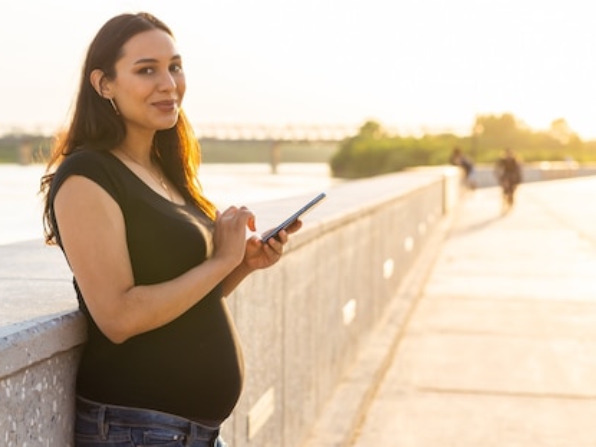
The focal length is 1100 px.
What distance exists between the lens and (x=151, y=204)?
2683 mm

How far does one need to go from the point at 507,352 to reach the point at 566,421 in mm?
2240

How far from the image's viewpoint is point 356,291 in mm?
8468

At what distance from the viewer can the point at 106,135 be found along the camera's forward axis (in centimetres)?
291

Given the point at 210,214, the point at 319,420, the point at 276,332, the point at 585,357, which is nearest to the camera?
the point at 210,214

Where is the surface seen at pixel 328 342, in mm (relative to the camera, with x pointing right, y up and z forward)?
(191, -758, 7001)

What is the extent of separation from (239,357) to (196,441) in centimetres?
28

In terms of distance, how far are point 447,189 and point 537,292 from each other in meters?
15.3

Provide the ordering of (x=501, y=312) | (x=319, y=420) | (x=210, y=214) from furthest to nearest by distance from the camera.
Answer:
(x=501, y=312), (x=319, y=420), (x=210, y=214)

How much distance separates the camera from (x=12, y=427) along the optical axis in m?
2.40

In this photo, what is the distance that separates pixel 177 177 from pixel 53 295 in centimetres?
50

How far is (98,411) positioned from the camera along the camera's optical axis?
2.66m

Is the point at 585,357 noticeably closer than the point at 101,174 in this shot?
No

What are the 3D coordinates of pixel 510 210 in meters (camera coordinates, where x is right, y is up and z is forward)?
(5.83, 0.36, 30.38)

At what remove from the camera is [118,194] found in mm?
2594

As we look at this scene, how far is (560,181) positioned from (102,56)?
5523cm

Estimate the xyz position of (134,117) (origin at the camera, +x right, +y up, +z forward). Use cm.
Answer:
(-44, 29, 293)

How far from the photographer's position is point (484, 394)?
767 cm

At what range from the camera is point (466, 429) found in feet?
22.2

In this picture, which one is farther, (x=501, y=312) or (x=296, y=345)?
(x=501, y=312)

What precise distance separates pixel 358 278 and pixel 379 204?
161 centimetres

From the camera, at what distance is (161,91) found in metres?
2.92

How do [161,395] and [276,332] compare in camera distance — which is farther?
[276,332]
